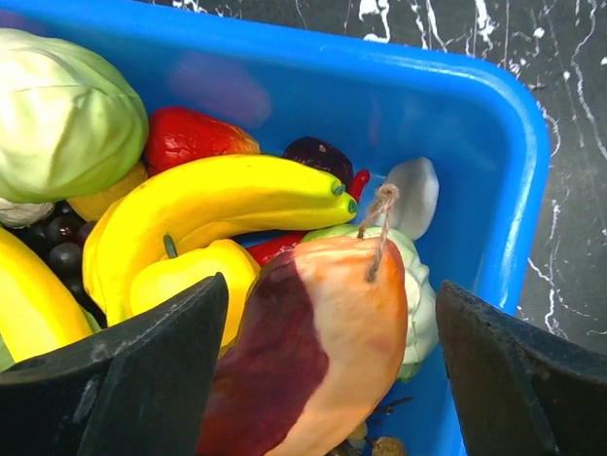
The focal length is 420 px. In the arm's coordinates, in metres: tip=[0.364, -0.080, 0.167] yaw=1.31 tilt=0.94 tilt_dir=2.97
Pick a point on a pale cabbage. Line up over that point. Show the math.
Pale cabbage: pixel (27, 112)
Spot straight below the gripper: (329, 290)
Gap right in the image ≈ -0.136 m
Gap up in the image ≈ 0.075 m
Image right, in the arm's axes = (cos(yaw), sin(yaw)) = (cos(1.31), sin(1.31)) = (0.258, 0.966)
Image up, in the arm's axes = (-sin(yaw), cos(yaw)) = (-0.966, 0.258)
Move = gap right × image right + gap up × image up = -0.136 × (0.258, 0.966) + 0.075 × (-0.966, 0.258) = (-0.108, -0.112) m
New position = tip + move = (0.364, -0.080) + (-0.108, -0.112) = (0.256, -0.192) m
Length of the move = √((-0.108)² + (-0.112)²) = 0.156 m
Lined up to begin with (within 0.02 m)? 0.156 ≥ 0.02, so no
